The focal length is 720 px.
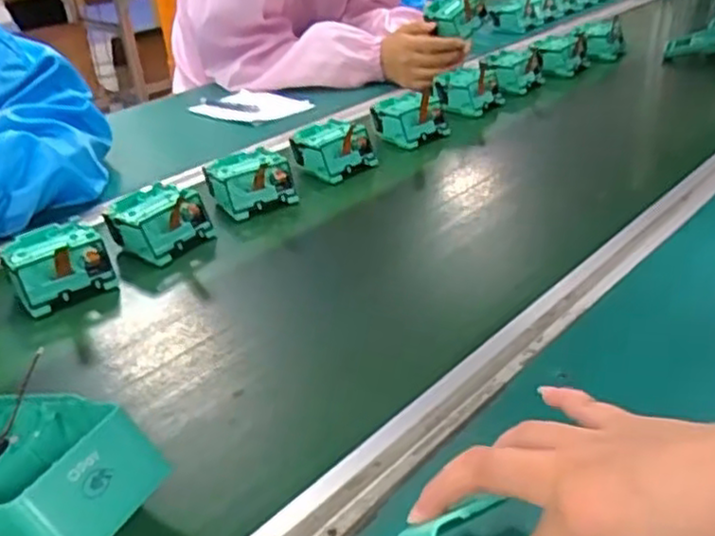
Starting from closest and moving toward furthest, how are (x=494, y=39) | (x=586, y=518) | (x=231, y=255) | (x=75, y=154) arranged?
(x=586, y=518) < (x=231, y=255) < (x=75, y=154) < (x=494, y=39)

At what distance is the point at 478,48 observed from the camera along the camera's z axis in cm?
123.0

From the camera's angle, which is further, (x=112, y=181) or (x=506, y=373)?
(x=112, y=181)

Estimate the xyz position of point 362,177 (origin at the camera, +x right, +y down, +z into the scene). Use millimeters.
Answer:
(5, -98, 774)

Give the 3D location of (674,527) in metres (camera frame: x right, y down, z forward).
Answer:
(0.112, 0.091, 0.254)

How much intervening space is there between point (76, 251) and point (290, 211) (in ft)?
0.684

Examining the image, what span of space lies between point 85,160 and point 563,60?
667 mm

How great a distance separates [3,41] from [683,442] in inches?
30.89

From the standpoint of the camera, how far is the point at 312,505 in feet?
1.261

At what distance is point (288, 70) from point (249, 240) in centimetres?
44.8

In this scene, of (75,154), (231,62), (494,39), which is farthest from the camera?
(494,39)

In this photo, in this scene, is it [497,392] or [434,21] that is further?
[434,21]

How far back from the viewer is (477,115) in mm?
909

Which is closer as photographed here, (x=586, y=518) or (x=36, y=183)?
(x=586, y=518)

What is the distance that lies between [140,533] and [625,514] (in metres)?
0.241

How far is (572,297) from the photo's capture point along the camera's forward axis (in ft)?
1.755

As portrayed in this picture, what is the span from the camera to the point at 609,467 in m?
0.277

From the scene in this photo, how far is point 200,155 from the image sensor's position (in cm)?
98.8

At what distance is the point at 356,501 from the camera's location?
383 millimetres

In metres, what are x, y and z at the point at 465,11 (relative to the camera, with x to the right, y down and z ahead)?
(0.145, -0.345, 0.965)

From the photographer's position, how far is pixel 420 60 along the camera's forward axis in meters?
0.981

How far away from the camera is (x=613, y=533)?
0.263m

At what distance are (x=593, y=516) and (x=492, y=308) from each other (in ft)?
1.178
